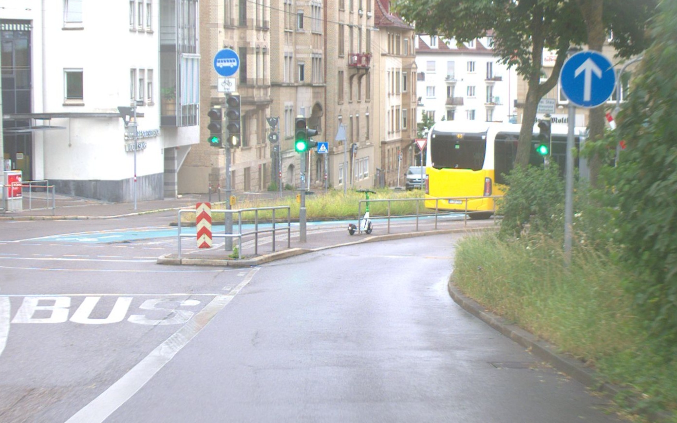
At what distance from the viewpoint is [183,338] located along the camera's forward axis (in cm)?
1713

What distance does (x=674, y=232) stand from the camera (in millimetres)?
12774

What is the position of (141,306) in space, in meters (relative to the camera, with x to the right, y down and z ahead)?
(-2.49, 1.19, 21.03)

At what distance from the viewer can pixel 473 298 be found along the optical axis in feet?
73.1

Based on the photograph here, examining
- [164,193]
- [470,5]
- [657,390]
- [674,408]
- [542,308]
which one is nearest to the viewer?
[674,408]

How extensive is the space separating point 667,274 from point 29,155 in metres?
59.0

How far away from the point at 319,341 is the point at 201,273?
36.9ft

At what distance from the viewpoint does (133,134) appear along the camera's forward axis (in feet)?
233

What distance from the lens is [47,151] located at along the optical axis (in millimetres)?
71085

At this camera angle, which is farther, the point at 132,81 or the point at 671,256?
the point at 132,81

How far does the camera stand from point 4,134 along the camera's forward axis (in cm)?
6840

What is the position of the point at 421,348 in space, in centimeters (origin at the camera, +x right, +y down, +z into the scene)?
(81, 134, 1641)

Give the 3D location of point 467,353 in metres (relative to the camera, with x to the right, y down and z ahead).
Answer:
(1.21, 1.33, 15.73)

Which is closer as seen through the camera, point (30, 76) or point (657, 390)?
point (657, 390)

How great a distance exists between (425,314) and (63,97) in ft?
174

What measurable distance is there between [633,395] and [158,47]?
64.0 m

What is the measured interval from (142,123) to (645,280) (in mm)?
58959

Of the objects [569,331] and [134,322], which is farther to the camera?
[134,322]

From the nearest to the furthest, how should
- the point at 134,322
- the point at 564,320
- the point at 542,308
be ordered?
1. the point at 564,320
2. the point at 542,308
3. the point at 134,322

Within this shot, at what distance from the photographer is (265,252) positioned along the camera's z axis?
107 ft

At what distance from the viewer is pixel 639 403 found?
1158cm

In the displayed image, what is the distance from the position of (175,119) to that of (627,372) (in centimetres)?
6470

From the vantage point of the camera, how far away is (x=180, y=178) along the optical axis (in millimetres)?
79697
